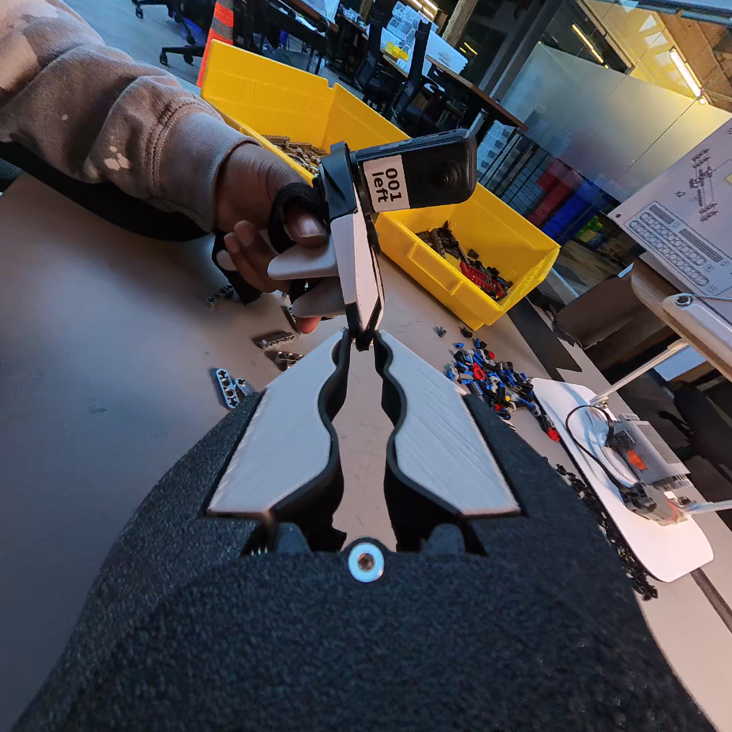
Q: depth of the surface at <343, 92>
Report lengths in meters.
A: Close to 0.544 m.
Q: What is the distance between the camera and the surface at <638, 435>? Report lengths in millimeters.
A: I'd estimate 349 mm.
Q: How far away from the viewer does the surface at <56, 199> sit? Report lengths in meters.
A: I'd say 0.237 m.
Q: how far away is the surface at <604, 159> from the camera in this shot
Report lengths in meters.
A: The camera is 3.762 m from the surface at <604, 159>.
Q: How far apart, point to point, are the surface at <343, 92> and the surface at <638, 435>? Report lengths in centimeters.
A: Best guess: 69.2 cm.
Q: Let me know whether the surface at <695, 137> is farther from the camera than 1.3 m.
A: yes
